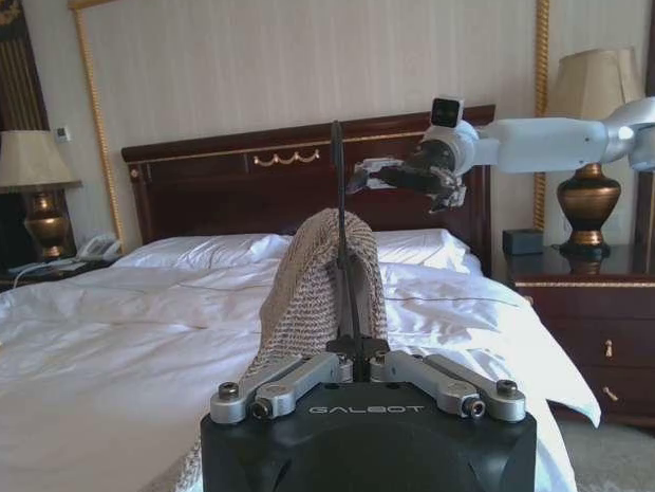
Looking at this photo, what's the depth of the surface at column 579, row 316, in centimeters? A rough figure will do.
Approximately 138 cm.
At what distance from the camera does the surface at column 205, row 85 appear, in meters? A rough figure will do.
Approximately 2.17 m.
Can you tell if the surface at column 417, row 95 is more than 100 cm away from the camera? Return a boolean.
True
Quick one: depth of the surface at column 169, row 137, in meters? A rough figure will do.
Approximately 2.30 m.
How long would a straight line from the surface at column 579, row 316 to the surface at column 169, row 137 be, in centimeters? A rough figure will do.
Approximately 212 cm.
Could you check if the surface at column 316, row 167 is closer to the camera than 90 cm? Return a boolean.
False
